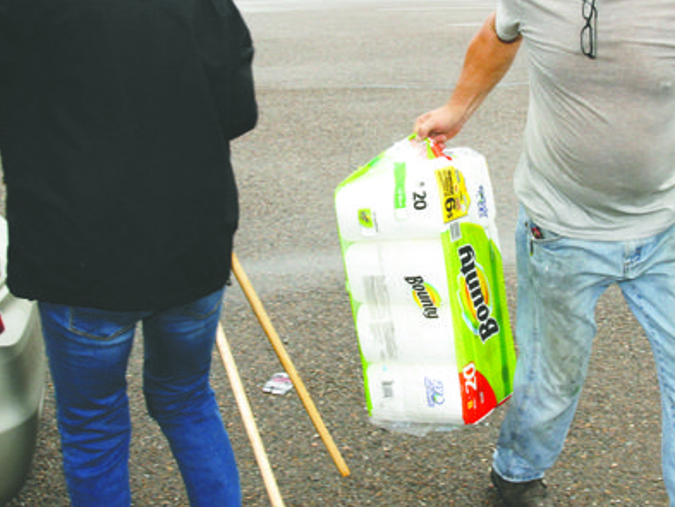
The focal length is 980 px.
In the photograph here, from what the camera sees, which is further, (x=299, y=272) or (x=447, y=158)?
(x=299, y=272)

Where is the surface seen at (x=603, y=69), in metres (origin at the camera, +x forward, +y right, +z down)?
(2.34, 0.66, -0.45)

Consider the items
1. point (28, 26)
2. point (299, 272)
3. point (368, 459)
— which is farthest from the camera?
point (299, 272)

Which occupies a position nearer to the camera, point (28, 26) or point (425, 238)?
point (28, 26)

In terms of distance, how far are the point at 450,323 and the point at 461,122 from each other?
609 mm

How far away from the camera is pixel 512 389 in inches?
112

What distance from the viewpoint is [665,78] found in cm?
231

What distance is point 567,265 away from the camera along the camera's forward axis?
2.53m

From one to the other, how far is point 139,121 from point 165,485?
57.4 inches

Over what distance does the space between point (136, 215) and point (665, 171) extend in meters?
1.31

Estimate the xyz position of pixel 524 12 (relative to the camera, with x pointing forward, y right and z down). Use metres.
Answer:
(2.50, 0.49, -0.63)

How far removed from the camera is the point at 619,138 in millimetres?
2381

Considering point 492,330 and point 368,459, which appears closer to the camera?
point 492,330

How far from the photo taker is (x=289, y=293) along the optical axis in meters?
4.57

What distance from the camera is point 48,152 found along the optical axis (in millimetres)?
2021

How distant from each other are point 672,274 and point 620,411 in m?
1.11

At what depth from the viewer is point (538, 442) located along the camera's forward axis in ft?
9.01

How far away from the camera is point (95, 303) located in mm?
2090

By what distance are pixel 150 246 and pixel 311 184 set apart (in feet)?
13.7

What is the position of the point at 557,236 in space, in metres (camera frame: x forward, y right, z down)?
(2.54, 0.58, -0.04)

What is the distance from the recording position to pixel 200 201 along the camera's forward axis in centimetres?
214

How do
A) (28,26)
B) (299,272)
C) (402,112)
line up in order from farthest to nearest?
(402,112)
(299,272)
(28,26)

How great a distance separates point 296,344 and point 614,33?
215 centimetres
